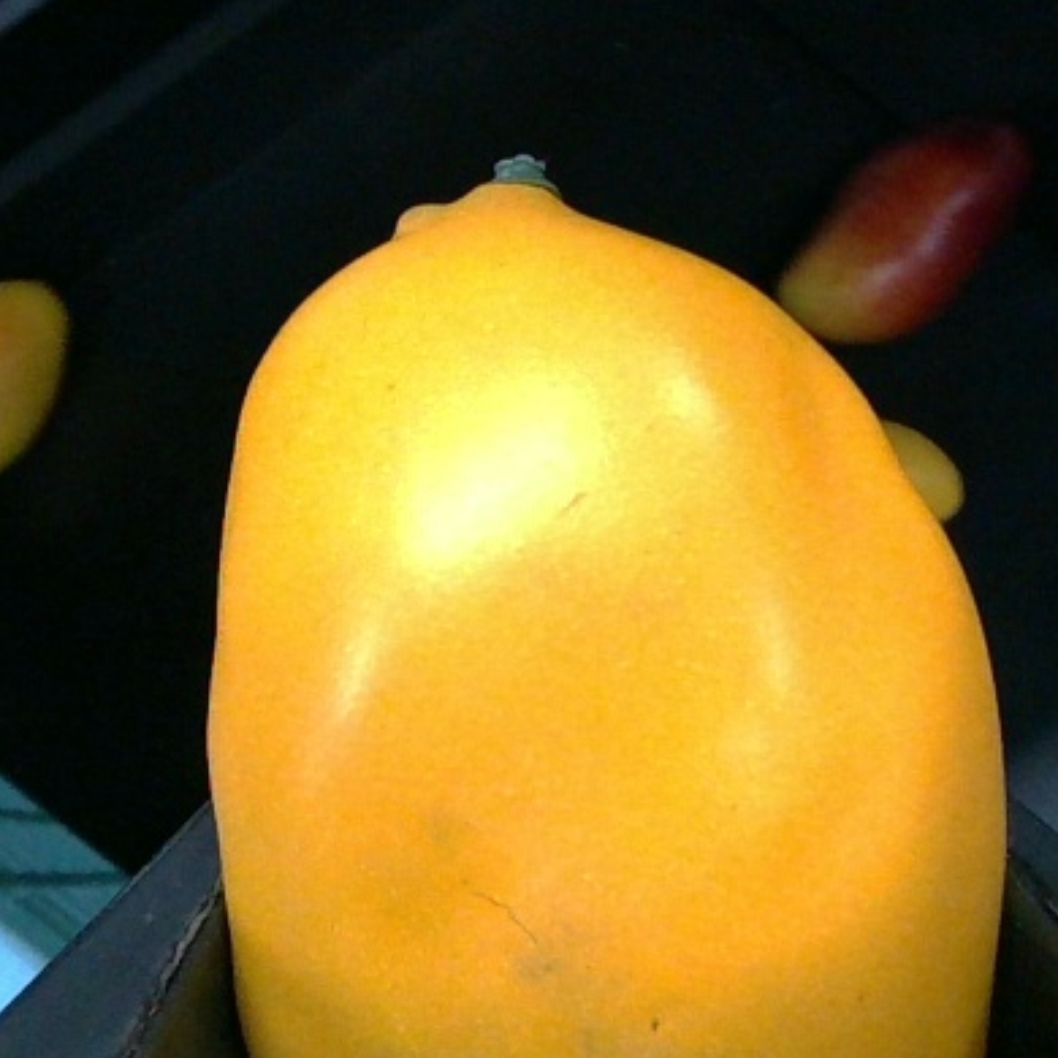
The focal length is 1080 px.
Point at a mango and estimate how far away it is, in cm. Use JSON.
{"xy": [603, 706], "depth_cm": 6.5}
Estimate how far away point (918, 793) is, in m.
0.068
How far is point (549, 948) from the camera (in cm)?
6.4
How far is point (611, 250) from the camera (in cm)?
7.8
